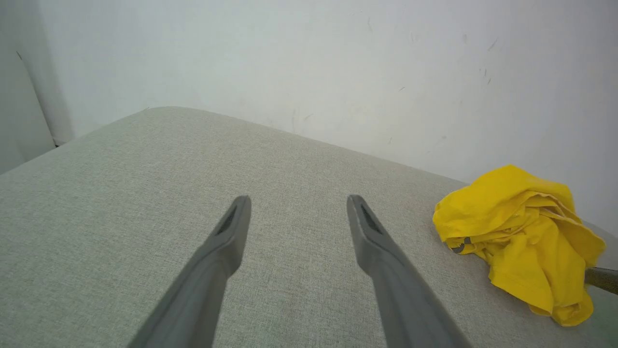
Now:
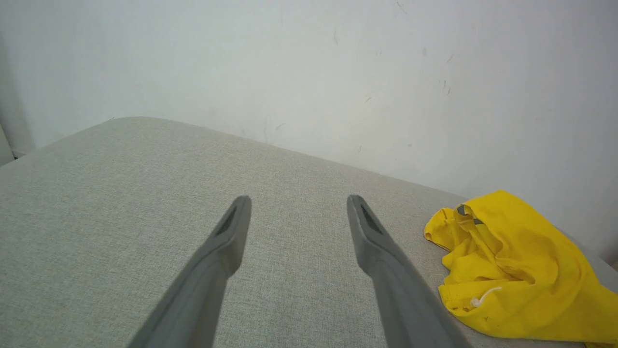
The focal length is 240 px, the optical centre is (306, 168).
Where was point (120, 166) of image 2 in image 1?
[159, 154]
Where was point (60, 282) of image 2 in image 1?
[108, 264]
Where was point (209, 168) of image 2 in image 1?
[243, 157]
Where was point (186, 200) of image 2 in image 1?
[223, 187]
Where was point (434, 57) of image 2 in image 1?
[475, 44]
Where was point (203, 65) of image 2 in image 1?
[233, 54]
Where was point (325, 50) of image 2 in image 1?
[357, 38]
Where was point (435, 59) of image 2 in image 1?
[476, 46]
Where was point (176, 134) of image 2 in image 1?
[210, 123]
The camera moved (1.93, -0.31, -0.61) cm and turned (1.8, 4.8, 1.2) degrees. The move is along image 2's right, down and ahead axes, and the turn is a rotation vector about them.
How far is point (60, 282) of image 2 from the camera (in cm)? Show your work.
Same point in image 1: (108, 264)
Lens distortion: too large to triangulate
Depth ~ 17.7 cm
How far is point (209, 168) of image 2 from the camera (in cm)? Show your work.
Same point in image 1: (243, 157)
Lens distortion: small
Without the rotation = (243, 157) rotated by (-1.8, -4.8, -1.2) degrees = (221, 166)
Shift in x = 221 - 209 = 12 px
Pixels from centre = 221 - 306 = -85 px
Depth = (focal length * move right - pixels from centre * move ahead) / shift = (240 * 1.93 - (-85) * (-0.61)) / 12 = (463.2 - 51.85) / 12 = 411.35 / 12 = 34.3 cm
